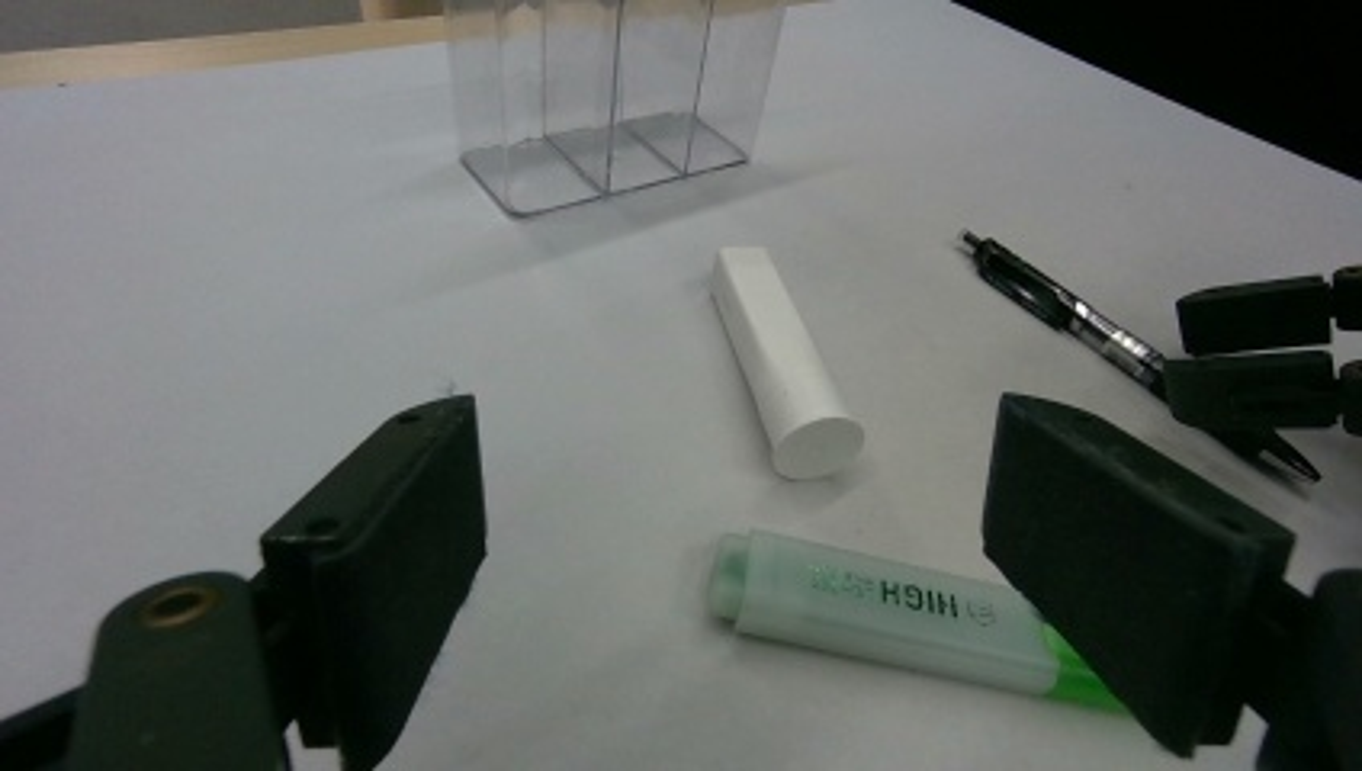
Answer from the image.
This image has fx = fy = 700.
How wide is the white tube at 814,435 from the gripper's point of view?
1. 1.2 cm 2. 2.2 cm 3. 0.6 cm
2.
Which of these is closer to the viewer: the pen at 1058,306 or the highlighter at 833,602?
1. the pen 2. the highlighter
2.
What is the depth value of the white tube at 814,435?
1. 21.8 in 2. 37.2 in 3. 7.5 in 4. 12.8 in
3.
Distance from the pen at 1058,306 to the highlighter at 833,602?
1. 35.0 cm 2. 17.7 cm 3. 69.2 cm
2.
